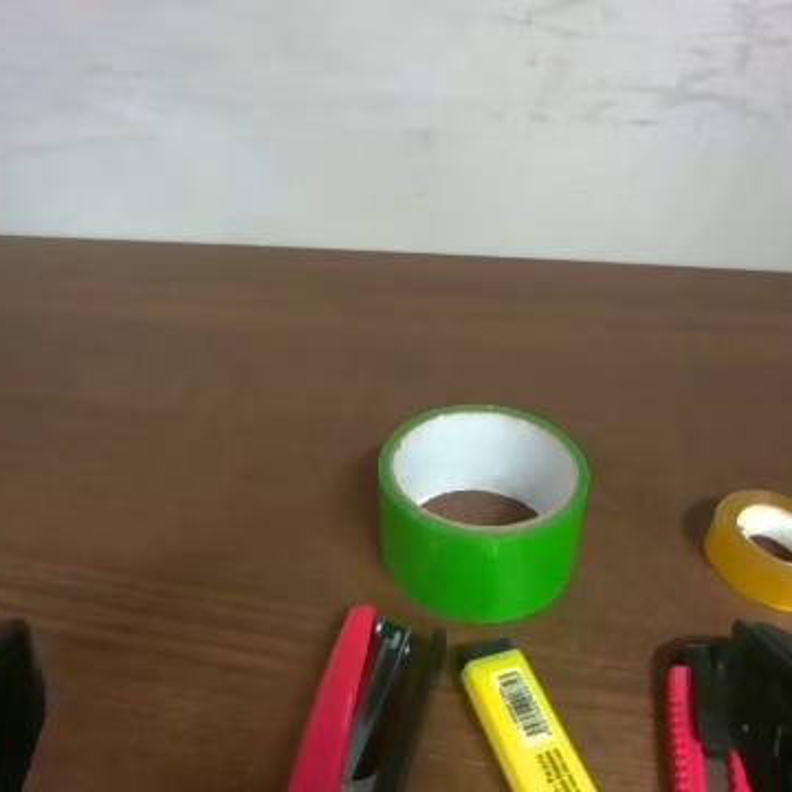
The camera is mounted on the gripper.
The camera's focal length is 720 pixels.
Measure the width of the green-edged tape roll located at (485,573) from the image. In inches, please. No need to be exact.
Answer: 3
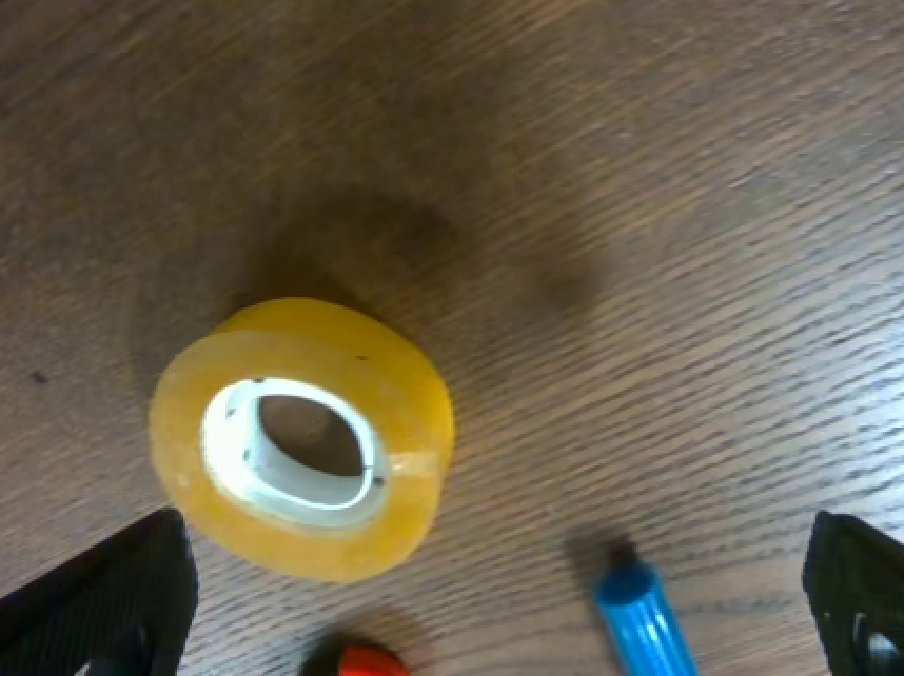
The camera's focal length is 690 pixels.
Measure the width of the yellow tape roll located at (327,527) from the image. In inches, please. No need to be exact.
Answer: 2
